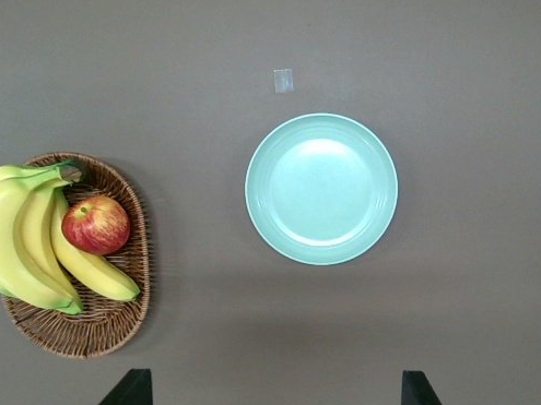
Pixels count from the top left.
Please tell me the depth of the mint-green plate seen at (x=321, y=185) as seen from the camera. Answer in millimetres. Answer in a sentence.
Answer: Along the camera's viewing axis, the mint-green plate seen at (x=321, y=185) is 570 millimetres out.
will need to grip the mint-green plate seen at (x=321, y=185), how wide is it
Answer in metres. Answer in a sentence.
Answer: Width-wise, the mint-green plate seen at (x=321, y=185) comes in at 0.196 metres.
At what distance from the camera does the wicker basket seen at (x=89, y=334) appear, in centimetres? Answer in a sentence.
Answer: The wicker basket seen at (x=89, y=334) has a depth from the camera of 58.8 centimetres.
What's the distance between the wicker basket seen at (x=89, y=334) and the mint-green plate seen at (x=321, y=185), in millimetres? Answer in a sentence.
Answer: The distance from the wicker basket seen at (x=89, y=334) to the mint-green plate seen at (x=321, y=185) is 386 millimetres.
